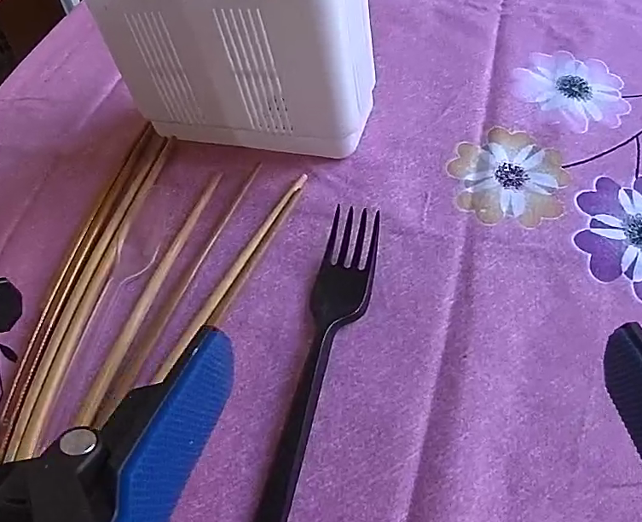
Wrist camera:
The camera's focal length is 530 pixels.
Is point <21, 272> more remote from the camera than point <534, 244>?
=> Yes
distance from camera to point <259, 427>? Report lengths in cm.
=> Approximately 21 cm
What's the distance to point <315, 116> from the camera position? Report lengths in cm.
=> Approximately 25 cm
